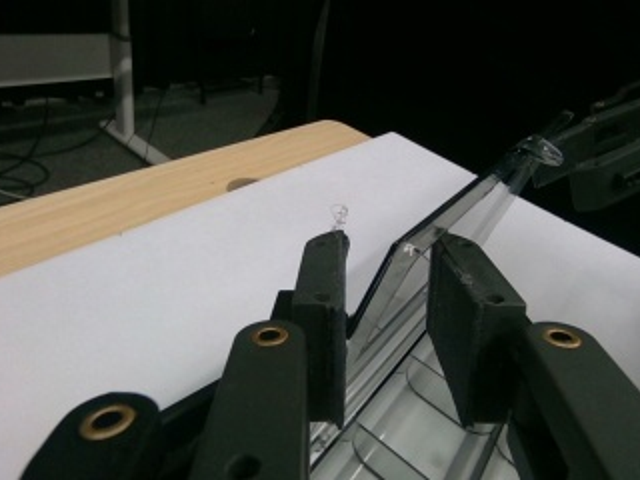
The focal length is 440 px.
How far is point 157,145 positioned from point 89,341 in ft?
5.499

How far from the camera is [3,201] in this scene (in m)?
1.354

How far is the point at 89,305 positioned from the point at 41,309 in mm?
24

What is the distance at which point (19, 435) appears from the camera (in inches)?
8.07

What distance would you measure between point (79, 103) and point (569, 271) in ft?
6.746

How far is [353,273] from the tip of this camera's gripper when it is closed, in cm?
23.0

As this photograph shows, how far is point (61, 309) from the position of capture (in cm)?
26.3

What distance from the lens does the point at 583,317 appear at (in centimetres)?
35.9

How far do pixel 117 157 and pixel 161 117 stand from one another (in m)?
0.408

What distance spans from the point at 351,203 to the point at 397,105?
853 mm

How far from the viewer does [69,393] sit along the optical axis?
224 mm

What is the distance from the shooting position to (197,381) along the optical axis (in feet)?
0.798

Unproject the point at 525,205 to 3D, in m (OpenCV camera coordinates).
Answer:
(0.248, -0.042, 0.508)

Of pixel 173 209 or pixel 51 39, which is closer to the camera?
pixel 173 209

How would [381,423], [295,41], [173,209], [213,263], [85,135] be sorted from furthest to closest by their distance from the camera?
[85,135] > [295,41] > [173,209] > [213,263] > [381,423]

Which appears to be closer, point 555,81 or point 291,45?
point 555,81

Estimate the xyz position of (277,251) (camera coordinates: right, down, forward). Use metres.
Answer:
(-0.033, 0.009, 0.345)

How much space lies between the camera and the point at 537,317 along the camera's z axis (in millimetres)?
346

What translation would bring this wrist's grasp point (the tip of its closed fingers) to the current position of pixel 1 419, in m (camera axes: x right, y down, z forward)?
(-0.164, 0.075, 0.096)

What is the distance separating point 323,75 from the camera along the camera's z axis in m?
1.410

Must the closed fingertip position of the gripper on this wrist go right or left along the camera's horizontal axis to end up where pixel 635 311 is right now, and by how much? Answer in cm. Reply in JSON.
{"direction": "right", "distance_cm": 27.6}

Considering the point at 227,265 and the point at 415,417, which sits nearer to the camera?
the point at 415,417

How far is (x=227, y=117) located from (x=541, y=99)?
5.196 feet

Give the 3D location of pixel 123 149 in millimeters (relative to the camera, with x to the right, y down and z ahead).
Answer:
(-749, -348, 1708)

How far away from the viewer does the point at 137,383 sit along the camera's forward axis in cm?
23.6

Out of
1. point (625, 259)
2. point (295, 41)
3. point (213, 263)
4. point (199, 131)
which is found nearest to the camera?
point (213, 263)

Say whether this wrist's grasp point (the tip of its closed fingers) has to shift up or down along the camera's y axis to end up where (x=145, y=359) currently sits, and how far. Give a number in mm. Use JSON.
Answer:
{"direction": "down", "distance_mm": 59}
